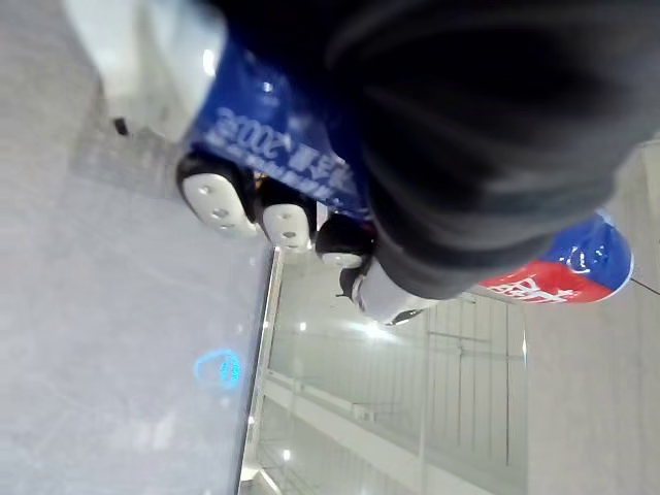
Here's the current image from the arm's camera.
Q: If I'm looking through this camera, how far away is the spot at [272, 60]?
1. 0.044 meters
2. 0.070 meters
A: 2
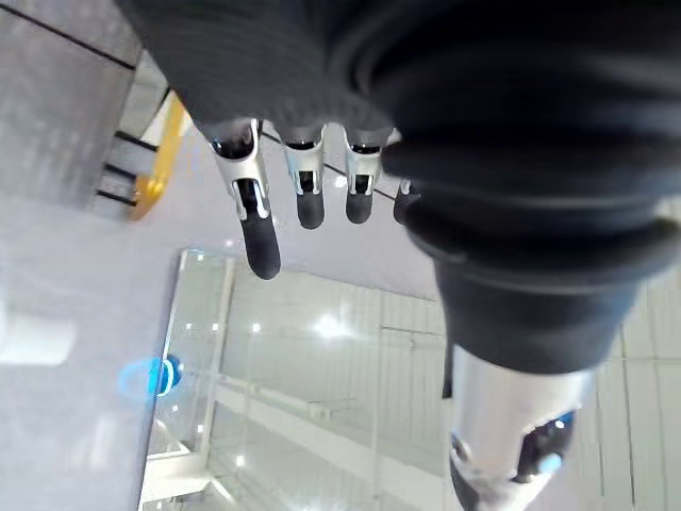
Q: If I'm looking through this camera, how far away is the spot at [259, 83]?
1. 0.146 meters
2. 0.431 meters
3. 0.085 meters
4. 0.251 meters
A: 3
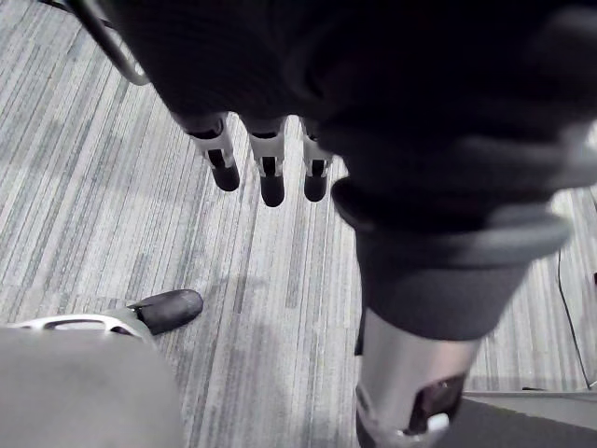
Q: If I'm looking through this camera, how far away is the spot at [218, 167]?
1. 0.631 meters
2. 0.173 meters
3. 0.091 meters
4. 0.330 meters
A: 2
